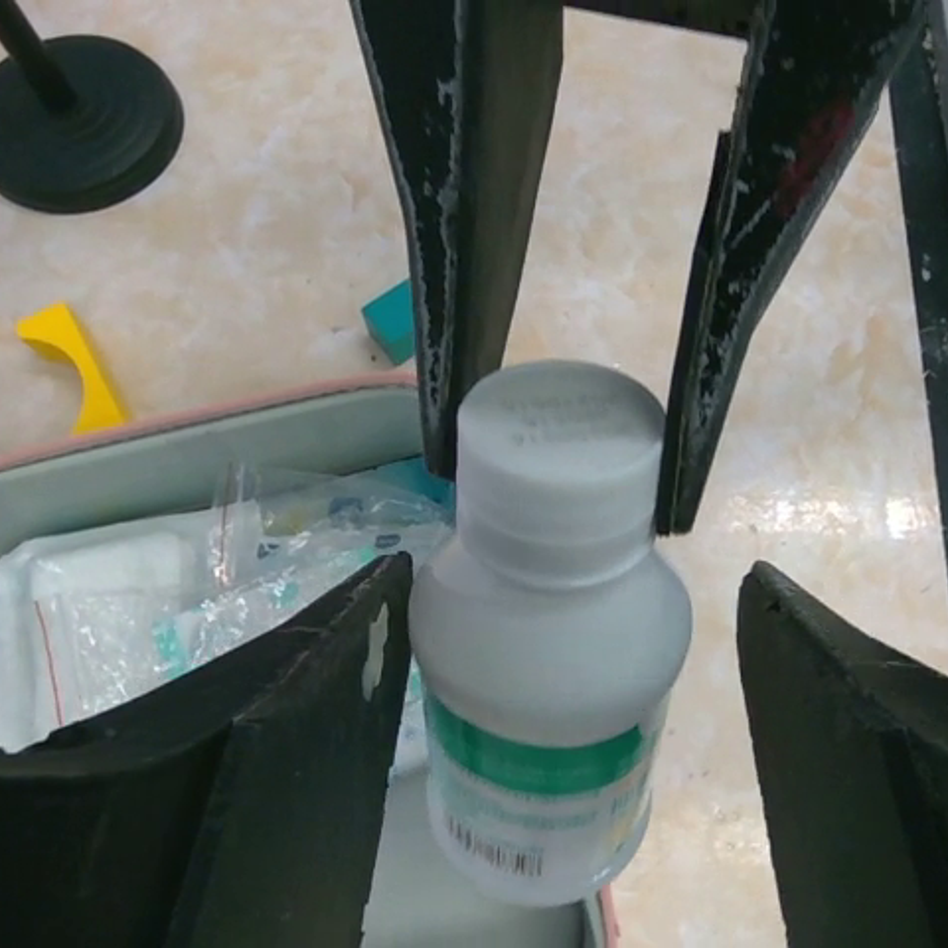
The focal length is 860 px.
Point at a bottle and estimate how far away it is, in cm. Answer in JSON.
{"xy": [557, 652], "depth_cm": 11.9}
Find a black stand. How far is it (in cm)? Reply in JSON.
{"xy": [74, 123], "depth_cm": 44.7}
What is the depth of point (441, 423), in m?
0.12
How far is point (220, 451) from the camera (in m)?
0.34
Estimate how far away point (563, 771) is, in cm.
13.0
